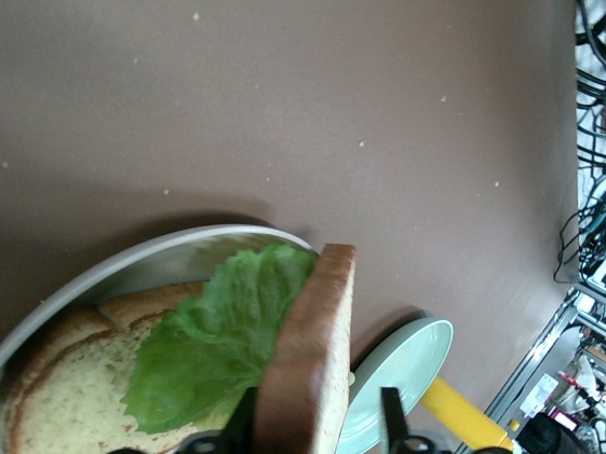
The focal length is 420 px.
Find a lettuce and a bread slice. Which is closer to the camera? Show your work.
Lettuce: at (207, 352), depth ≈ 17.6 cm
Bread slice: at (300, 408), depth ≈ 12.0 cm
Comparison: 12.0 < 17.6
Closer: bread slice
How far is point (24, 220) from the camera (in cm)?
15.5
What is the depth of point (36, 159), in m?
0.15
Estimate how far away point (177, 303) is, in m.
0.19
